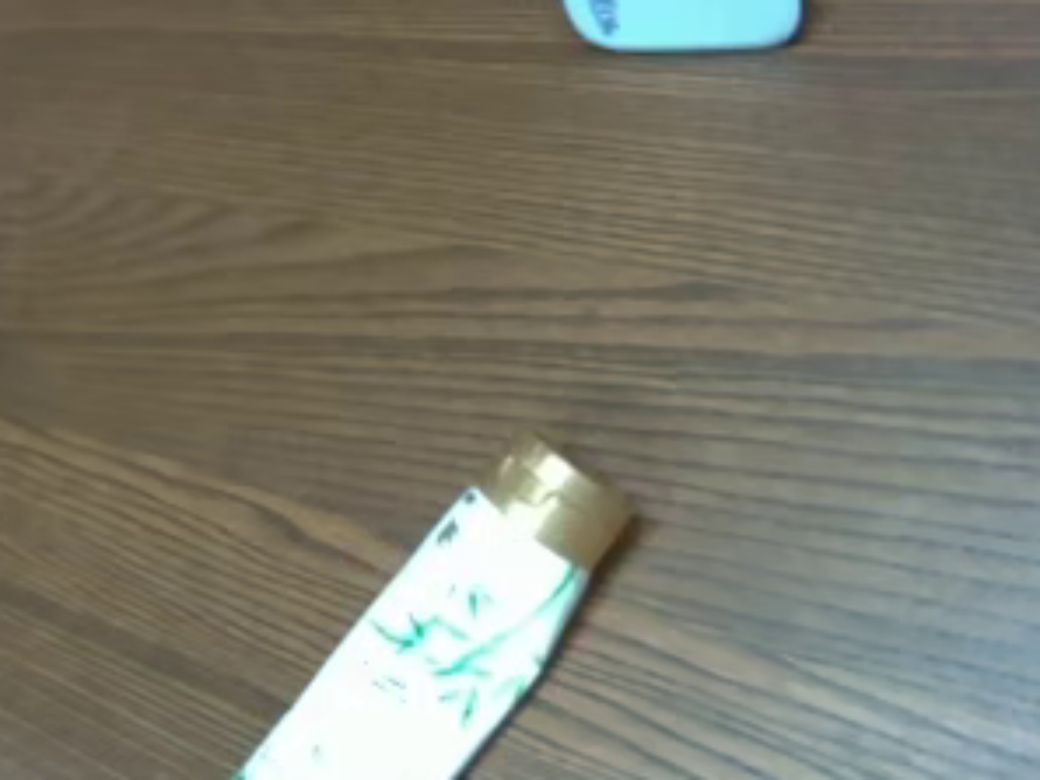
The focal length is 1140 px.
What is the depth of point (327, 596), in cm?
43.9
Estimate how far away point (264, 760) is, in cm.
40.3
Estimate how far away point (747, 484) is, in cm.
38.2
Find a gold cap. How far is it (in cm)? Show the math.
Position in the image: (565, 505)
Edges: (501, 463), (613, 541)
Span in pixels = sqrt((613 - 501)^2 + (541 - 463)^2) = 136 px
Real span: about 4.5 cm
Depth = focal length * real span / span in pixels = 1140 * 4.5 / 136 = 37.7 cm
